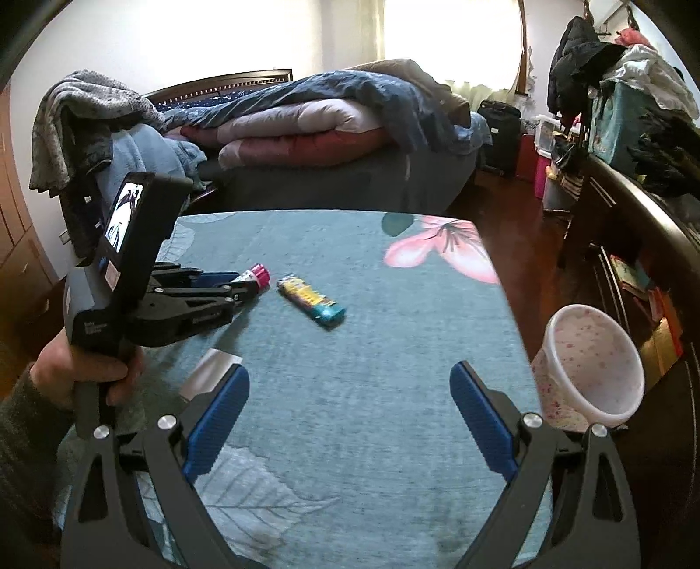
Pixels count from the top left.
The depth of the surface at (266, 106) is 593 mm.
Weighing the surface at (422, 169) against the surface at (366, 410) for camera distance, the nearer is the surface at (366, 410).
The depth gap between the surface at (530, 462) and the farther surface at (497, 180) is 1993 mm.
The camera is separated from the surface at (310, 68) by 2418 mm.
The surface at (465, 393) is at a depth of 92 mm.
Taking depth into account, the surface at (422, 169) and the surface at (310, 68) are 2958 mm apart.
